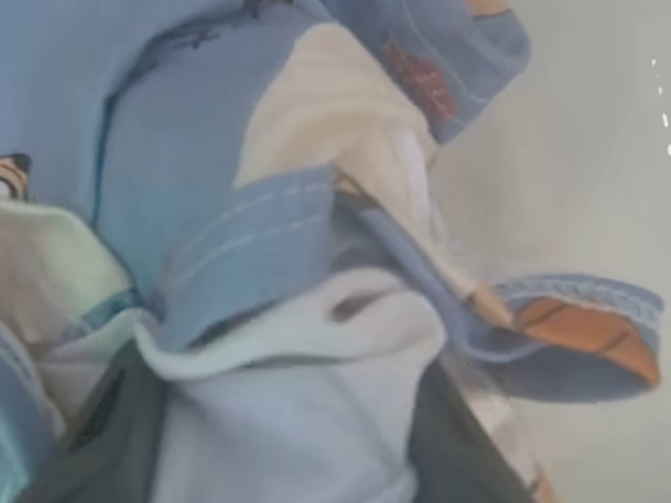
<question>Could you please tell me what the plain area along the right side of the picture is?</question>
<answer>A pale, smooth surface</answer>
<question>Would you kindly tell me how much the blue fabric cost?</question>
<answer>I'm sorry, but the photo doesn't show what it cost.</answer>
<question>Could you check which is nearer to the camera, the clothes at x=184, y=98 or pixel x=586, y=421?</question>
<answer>clothes at x=184, y=98</answer>
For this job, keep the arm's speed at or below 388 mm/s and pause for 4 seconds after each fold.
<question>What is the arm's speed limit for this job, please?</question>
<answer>388 mm/s</answer>
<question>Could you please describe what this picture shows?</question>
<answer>A close, slightly blurry view of crumpled blue, cream and white fabric with printed patterns and stitched hems, lying on a pale surface, with dark gripper parts at the bottom edge.</answer>
